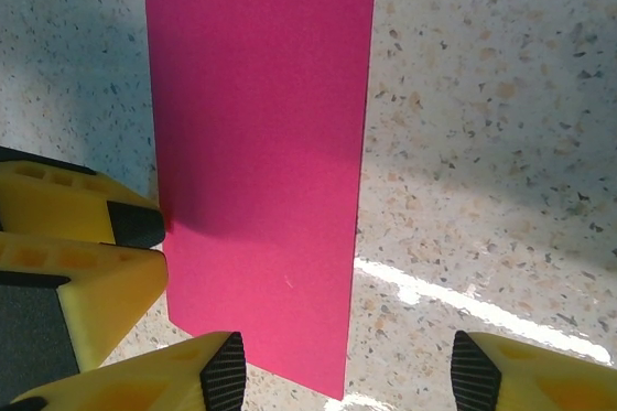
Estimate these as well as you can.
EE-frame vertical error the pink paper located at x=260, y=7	Up: 65 mm
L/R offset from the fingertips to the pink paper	Left: 28 mm
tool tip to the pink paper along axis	83 mm
